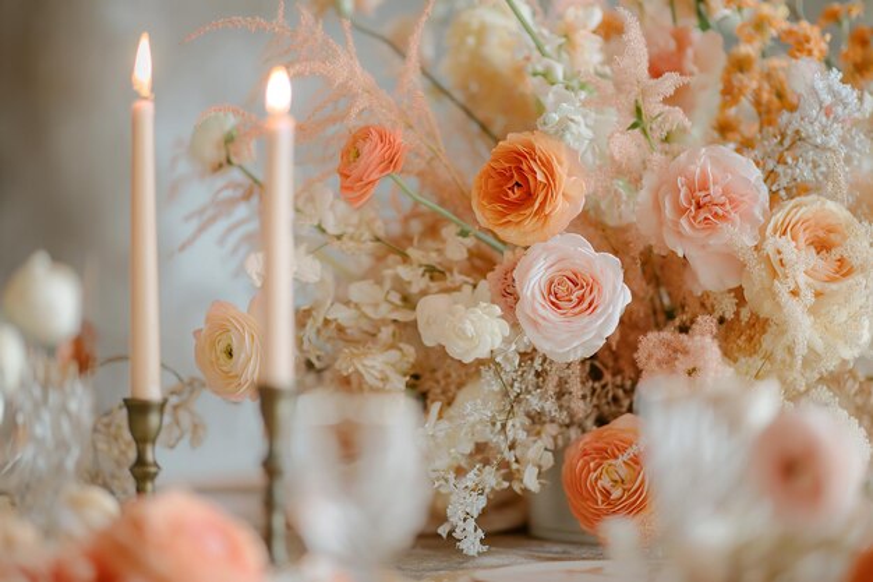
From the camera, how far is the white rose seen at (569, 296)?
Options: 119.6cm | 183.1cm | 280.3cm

119.6cm

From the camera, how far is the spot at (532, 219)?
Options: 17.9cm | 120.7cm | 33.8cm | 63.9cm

120.7cm

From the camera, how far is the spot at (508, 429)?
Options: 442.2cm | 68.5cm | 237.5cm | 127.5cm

127.5cm

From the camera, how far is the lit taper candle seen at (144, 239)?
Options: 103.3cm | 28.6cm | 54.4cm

103.3cm

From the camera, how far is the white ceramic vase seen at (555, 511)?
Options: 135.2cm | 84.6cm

135.2cm

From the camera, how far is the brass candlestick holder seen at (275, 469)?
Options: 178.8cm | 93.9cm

93.9cm

